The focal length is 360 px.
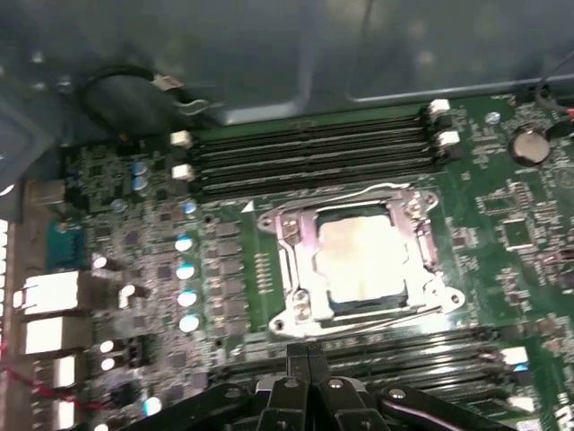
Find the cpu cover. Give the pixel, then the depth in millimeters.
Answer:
(430,247), 191 millimeters

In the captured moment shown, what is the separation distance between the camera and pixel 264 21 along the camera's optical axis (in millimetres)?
148

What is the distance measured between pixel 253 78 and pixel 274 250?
9.1 cm

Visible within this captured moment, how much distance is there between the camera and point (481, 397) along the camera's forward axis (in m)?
0.170

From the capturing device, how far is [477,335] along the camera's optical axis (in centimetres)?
18.2

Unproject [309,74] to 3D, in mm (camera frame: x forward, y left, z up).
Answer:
(185, -13, 75)

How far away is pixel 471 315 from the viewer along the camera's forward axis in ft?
0.613

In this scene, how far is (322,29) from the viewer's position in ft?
0.511

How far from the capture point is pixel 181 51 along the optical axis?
0.159 metres

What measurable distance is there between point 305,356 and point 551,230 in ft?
0.531

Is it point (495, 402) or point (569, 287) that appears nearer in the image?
point (495, 402)

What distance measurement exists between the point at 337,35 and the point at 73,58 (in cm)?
11.6

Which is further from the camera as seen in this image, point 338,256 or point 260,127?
point 260,127

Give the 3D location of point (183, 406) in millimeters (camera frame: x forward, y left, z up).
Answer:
(93, 27, -49)

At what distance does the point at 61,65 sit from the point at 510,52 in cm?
22.1

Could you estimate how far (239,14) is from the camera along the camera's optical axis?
144mm

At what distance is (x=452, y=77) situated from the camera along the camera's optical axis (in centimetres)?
20.3
